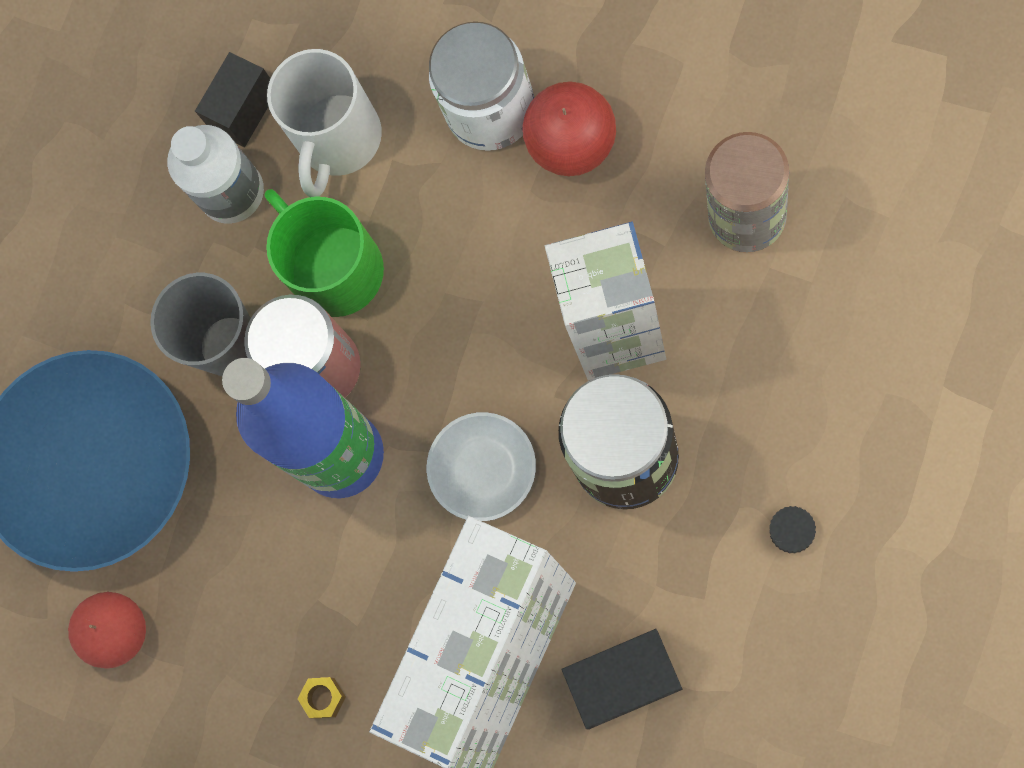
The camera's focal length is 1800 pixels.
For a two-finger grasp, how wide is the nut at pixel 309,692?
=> 0.04 m.
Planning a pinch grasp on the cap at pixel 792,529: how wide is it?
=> 0.04 m.
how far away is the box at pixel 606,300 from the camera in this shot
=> 1.34 m.
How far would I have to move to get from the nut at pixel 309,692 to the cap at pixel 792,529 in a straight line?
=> 0.42 m.
